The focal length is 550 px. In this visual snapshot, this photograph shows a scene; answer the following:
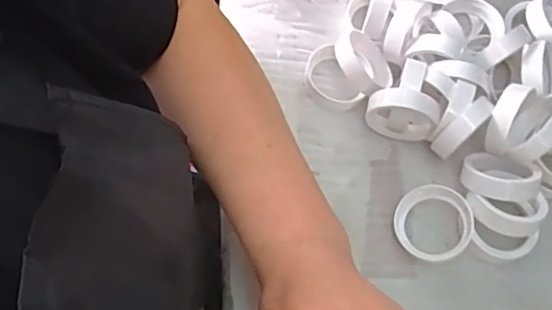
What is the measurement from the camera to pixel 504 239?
37.2 cm

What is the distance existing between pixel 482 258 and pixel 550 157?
0.09 m

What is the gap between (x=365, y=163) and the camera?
416 millimetres

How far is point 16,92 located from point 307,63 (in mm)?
270

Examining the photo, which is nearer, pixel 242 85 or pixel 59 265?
pixel 59 265

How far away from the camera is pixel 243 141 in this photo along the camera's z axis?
0.32 metres

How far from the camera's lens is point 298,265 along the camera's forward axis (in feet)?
0.89

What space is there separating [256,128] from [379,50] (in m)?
0.17

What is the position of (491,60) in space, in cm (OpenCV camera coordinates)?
(15.9, -7.0, 40.2)

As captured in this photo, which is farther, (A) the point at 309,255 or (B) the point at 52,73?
(A) the point at 309,255

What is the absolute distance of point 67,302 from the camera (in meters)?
0.20

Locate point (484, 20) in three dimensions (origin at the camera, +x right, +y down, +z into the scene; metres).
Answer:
(0.170, -0.110, 0.447)

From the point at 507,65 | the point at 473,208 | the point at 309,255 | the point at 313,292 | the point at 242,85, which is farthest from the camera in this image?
the point at 507,65

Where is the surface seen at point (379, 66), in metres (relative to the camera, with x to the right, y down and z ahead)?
(0.083, -0.071, 0.441)

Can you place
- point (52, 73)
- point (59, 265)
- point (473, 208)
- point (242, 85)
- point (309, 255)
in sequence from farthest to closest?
point (473, 208)
point (242, 85)
point (309, 255)
point (52, 73)
point (59, 265)

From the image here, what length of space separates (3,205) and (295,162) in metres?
0.17

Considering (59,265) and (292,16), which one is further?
(292,16)

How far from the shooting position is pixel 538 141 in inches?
14.23

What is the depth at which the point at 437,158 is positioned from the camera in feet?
1.35

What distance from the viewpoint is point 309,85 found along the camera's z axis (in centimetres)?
42.8

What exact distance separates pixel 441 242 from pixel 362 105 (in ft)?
0.39

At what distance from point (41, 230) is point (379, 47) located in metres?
0.32

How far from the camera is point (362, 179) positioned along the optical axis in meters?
0.41
